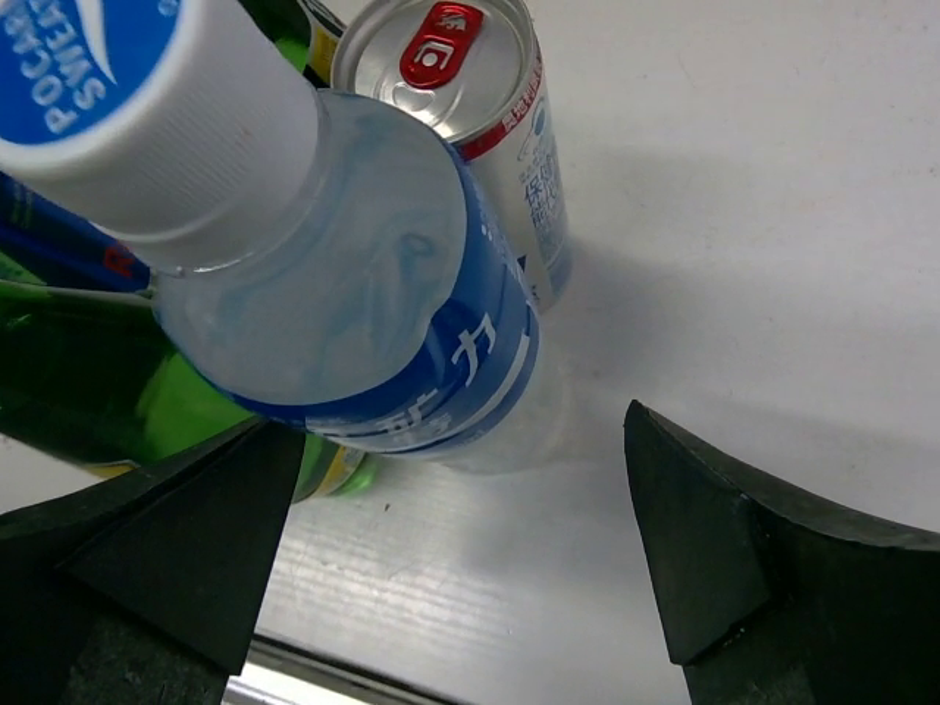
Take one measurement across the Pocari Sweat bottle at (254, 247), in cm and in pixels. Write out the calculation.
Real size ≈ 4.9 cm
Edge pixels: (185, 353), (355, 97)
Size in pixels = √((355 − 185)² + (353 − 97)²) = 307 px
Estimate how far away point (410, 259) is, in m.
0.086
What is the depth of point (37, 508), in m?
0.081
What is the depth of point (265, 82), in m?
0.064
